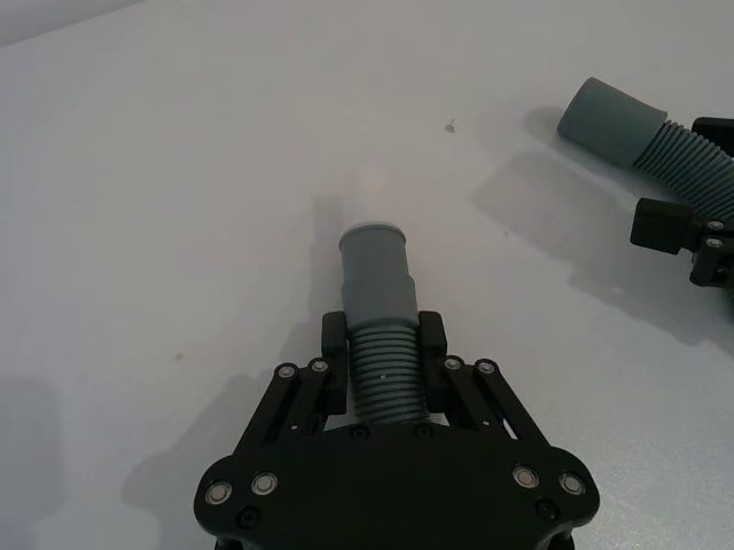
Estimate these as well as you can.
The range from the camera to the point at (485, 70) is 24.8 cm.
Seen from the camera, the point at (553, 515) lies at a depth of 8.9 cm.
Measured from the camera, the point at (535, 139) is 22.6 cm away.
Relative to the camera, the point at (179, 265) sits at a depth of 18.3 cm.
Along the camera's viewing axis, the point at (658, 311) is 18.4 cm out.
